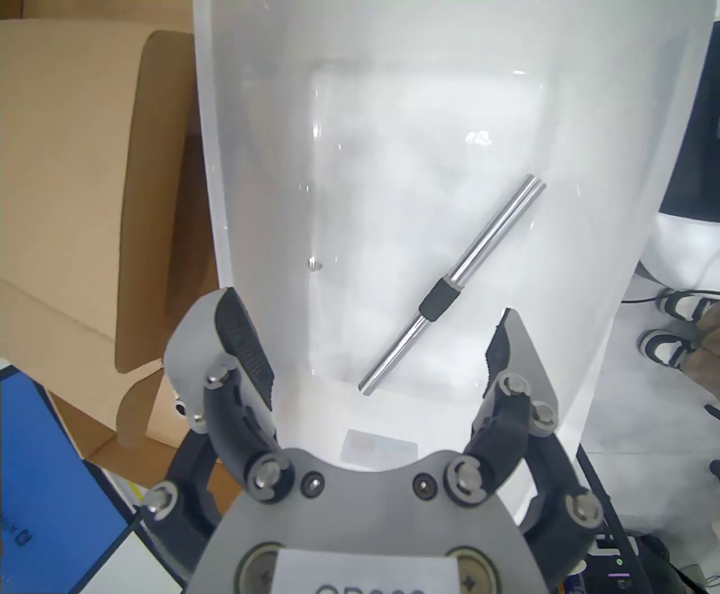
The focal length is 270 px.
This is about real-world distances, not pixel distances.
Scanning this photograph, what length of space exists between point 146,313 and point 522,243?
0.262m

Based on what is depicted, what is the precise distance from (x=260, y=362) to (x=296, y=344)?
0.154m

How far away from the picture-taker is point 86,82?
12.2 centimetres

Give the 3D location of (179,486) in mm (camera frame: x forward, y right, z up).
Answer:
(68, -48, -50)

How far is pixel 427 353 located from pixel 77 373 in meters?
0.282

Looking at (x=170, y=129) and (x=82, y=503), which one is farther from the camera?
(x=82, y=503)

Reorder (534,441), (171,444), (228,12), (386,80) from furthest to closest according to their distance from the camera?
(171,444) → (386,80) → (228,12) → (534,441)

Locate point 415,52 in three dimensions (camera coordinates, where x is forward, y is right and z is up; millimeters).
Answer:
(168, 38, 162)

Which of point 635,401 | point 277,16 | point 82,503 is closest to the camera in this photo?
point 277,16

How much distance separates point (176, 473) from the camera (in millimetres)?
72

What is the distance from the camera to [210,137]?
0.124 metres

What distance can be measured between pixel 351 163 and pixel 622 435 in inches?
52.38

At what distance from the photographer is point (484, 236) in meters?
0.202

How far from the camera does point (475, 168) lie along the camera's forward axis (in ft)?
0.619

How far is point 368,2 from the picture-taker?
161 millimetres

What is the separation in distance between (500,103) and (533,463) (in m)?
0.205

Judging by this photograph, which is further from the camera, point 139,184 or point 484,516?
point 139,184

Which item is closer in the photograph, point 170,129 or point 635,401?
point 170,129

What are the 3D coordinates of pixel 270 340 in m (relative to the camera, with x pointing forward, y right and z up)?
(0.206, -0.067, -0.032)

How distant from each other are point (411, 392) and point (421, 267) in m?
0.131

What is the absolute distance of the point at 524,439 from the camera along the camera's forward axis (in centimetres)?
7.1

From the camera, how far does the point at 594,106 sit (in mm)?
158

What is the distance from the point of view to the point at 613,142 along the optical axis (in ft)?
0.535
